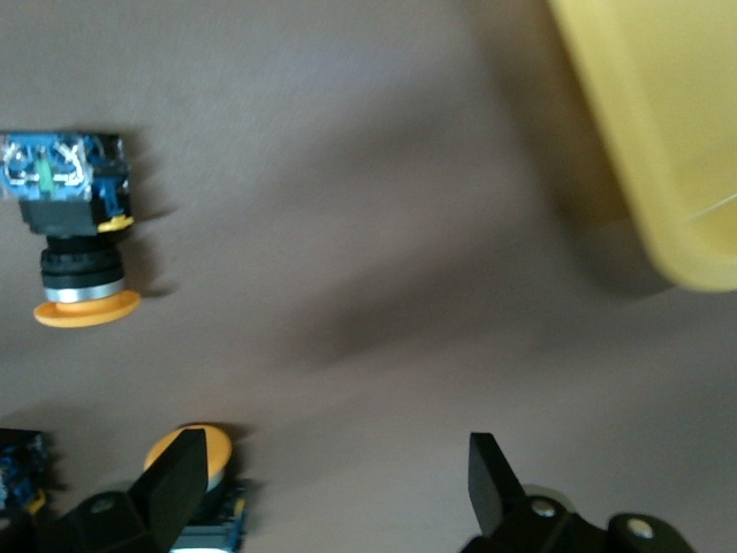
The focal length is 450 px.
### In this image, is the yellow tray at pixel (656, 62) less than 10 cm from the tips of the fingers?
No.

